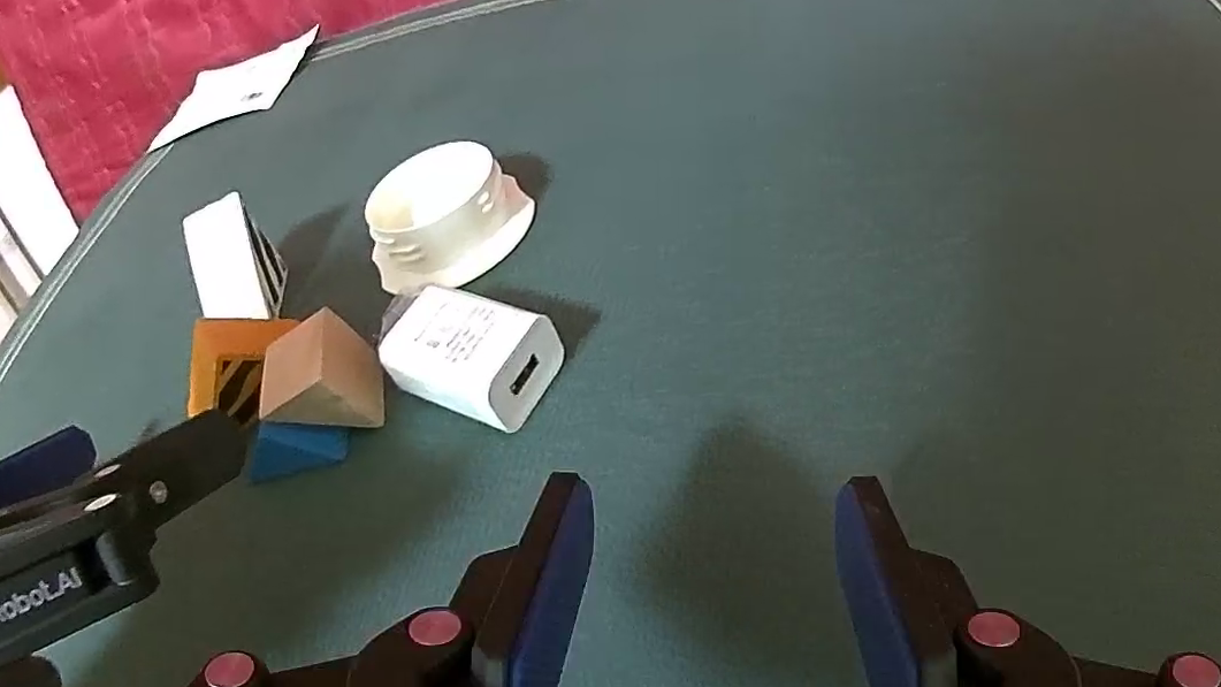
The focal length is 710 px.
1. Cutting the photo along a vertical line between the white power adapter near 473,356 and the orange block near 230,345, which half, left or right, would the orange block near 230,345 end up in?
Left.
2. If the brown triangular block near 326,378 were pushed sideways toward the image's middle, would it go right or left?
Right.
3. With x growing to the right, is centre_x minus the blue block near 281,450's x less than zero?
No.
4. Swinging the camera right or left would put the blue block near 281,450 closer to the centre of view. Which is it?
Left.
